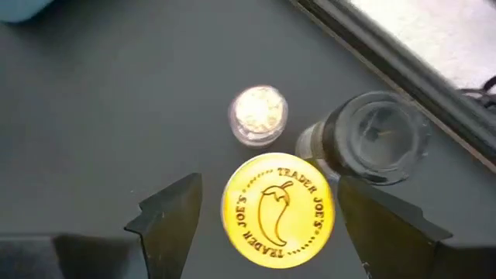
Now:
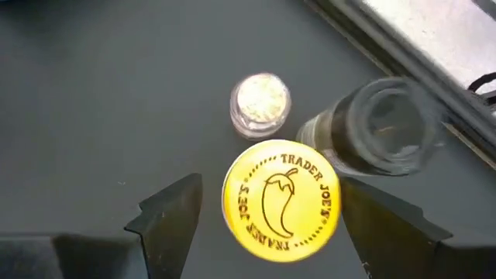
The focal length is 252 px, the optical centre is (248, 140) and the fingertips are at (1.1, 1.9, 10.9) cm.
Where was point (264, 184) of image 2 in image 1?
[261, 195]
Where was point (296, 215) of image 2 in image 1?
[290, 224]
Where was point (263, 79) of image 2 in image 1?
[260, 91]
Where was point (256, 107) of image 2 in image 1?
[253, 119]
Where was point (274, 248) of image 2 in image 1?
[269, 255]
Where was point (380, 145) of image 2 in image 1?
[369, 156]
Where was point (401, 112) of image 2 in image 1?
[390, 124]
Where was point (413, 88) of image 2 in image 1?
[401, 101]
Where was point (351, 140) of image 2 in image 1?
[341, 153]
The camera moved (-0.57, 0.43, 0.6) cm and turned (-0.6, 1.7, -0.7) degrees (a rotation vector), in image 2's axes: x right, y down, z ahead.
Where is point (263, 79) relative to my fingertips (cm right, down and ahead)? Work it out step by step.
Match in image 1: (260, 91)
Lens distortion: small, but there's too little parallax to triangulate reliably
Depth ≈ 14.9 cm
Right of the camera = (x - centre x) · depth / focal length = (263 - 248) · 14.9 / 252 = 0.9 cm
Down from the camera = (y - centre y) · depth / focal length = (79 - 140) · 14.9 / 252 = -3.6 cm
From the fingertips = (right, down, depth) - fingertips = (0.9, -3.6, 14.9) - (1.1, 1.9, 10.9) = (-0.2, -5.5, 4.0) cm
Between the fingers? no
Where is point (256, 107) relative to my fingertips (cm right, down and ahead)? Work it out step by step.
Match in image 1: (253, 119)
Lens distortion: small
Without the rotation = (253, 119) rotated by (0.6, -1.7, 0.7) degrees = (246, 116)
Parallax in x = 246 - 256 = -10 px
Pixels from centre = 246 - 248 = -2 px
Depth = (focal length · move right - pixels from centre · move ahead) / parallax = (252 · (-0.57) - (-2) · 0.6) / (-10) = (-143.64 - (-1.2)) / (-10) = -142.44 / (-10) = 14.2 cm
Right of the camera = (x - centre x) · depth / focal length = (256 - 248) · 14.2 / 252 = 0.5 cm
Down from the camera = (y - centre y) · depth / focal length = (107 - 140) · 14.2 / 252 = -1.9 cm
From the fingertips = (right, down, depth) - fingertips = (0.5, -1.9, 14.2) - (1.1, 1.9, 10.9) = (-0.6, -3.8, 3.3) cm
Between the fingers? no
